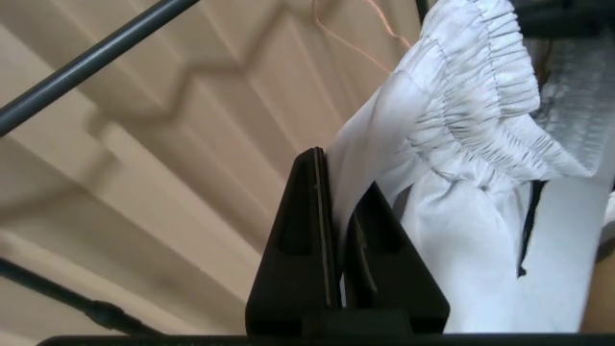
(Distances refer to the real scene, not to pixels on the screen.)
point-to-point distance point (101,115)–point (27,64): 9 centimetres
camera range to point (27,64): 36 centimetres
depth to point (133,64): 41 centimetres
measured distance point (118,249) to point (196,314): 25 centimetres
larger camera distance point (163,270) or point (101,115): point (163,270)
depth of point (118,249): 54 centimetres
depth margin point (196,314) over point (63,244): 21 centimetres
